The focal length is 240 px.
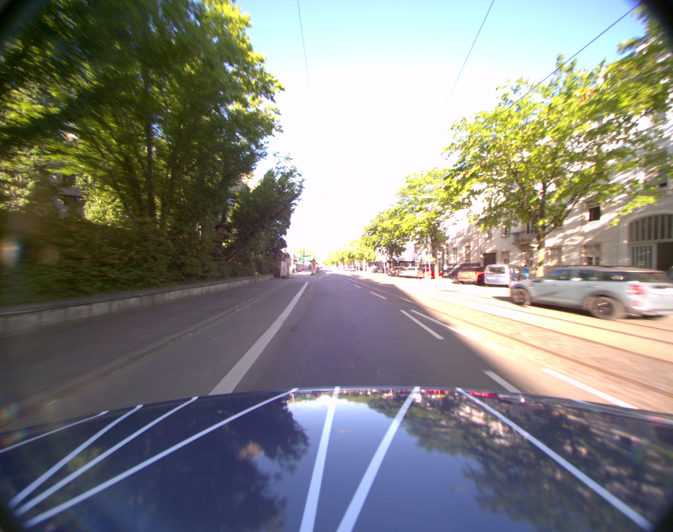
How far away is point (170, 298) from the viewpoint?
354 inches

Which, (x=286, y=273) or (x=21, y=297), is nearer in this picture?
(x=21, y=297)

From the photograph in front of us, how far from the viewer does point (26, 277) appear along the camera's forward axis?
5.68m

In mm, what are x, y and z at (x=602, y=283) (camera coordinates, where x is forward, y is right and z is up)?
(7058, 7898, -439)

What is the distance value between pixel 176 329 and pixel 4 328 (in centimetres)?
276

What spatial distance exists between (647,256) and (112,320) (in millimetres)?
25563

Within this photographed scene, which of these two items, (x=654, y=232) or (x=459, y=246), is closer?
(x=654, y=232)

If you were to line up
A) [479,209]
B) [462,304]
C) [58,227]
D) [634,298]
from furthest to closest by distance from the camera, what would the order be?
[479,209]
[462,304]
[58,227]
[634,298]

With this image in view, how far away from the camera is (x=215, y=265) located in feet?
43.1

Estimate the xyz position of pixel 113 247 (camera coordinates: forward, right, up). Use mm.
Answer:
(7487, -7097, 678)

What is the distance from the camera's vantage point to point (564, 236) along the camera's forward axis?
59.9 feet

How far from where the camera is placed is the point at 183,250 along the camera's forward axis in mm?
11166

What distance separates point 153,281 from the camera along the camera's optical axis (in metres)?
8.70

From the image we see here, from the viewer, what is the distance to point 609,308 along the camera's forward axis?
22.0 ft

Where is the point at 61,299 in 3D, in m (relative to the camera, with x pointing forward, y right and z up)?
(6.12, -7.16, -0.79)

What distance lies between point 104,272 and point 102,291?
1.86ft

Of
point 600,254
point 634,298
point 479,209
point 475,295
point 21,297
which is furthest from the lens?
point 479,209

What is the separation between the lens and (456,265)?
3243 centimetres

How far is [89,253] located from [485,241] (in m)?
31.4

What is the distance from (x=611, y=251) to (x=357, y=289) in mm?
16580

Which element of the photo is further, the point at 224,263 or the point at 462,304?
the point at 224,263

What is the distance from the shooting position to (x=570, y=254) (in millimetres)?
17801

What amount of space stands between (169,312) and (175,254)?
3257mm
